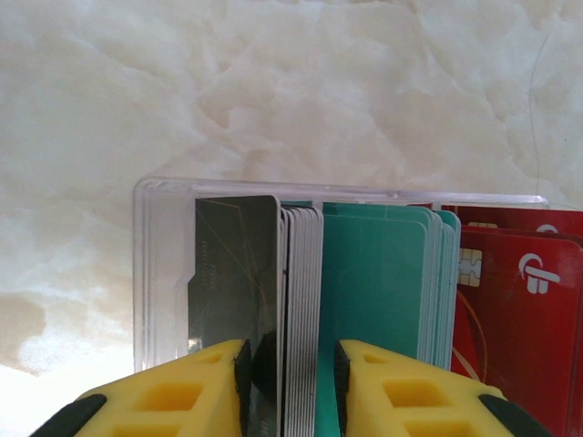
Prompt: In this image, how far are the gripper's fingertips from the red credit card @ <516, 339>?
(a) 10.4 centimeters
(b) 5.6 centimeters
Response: (b) 5.6 centimeters

